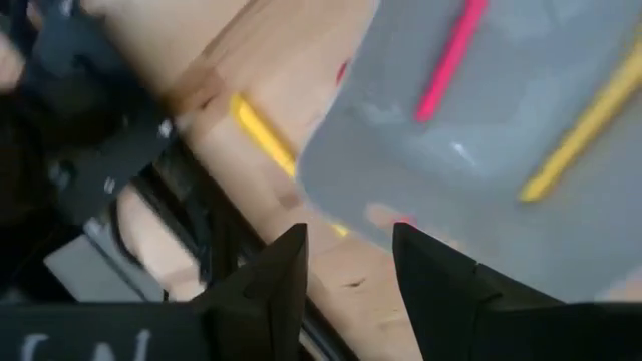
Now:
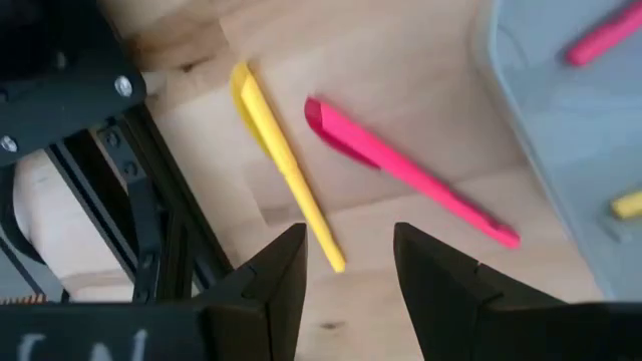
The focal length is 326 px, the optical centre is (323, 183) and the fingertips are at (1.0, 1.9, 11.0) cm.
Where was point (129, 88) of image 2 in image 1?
[167, 132]
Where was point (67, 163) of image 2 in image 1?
[145, 192]
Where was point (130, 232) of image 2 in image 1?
[193, 233]
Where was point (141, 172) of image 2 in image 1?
[188, 187]
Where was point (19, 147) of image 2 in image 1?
[114, 187]
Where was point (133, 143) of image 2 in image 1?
[179, 167]
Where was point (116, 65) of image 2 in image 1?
[156, 118]
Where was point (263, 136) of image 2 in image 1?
[261, 142]
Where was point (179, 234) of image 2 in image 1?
[221, 227]
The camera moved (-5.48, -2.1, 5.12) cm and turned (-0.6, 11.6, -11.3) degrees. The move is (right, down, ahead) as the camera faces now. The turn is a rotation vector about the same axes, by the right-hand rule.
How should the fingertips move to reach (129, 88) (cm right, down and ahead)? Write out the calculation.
Same point in image 1: (167, 132)
Lens distortion: small
Corrected for the turn = (167, 132) rotated by (0.6, -11.6, 11.3) degrees = (92, 81)
Disparity in x = 92 - 129 = -37 px
Pixels from centre = 92 - 323 = -231 px
Depth = (focal length * move right - pixels from centre * move ahead) / disparity = (326 * (-5.48) - (-231) * 5.12) / (-37) = (-1786.48 - (-1182.72)) / (-37) = -603.76 / (-37) = 16.3 cm
Right of the camera = (x - centre x) * depth / focal length = (129 - 323) * 16.3 / 326 = -9.7 cm
Down from the camera = (y - centre y) * depth / focal length = (88 - 183) * 16.3 / 326 = -4.8 cm
Offset = (right, down, depth) - fingertips = (-9.7, -4.8, 16.3) - (1.0, 1.9, 11.0) = (-10.7, -6.7, 5.3) cm
If I closed now, would that point be between the fingertips? no
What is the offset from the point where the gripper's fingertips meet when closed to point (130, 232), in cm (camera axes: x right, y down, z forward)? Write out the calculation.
Same point in image 1: (193, 233)
Lens distortion: small
Corrected for the turn = (193, 233) rotated by (0.6, -11.6, 11.3) degrees = (101, 199)
Disparity in y = 199 - 232 = -33 px
Pixels from centre = 199 - 183 = 16 px
Depth = (focal length * move down - pixels from centre * move ahead) / disparity = (326 * (-2.1) - 16 * 5.12) / (-33) = (-684.6 - 81.92) / (-33) = -766.52 / (-33) = 23.2 cm
Right of the camera ~ -13.9 cm
Down from the camera ~ 3.5 cm
Offset = (right, down, depth) - fingertips = (-13.9, 3.5, 23.2) - (1.0, 1.9, 11.0) = (-14.9, 1.6, 12.2) cm
If I closed now, would that point be between the fingertips? no
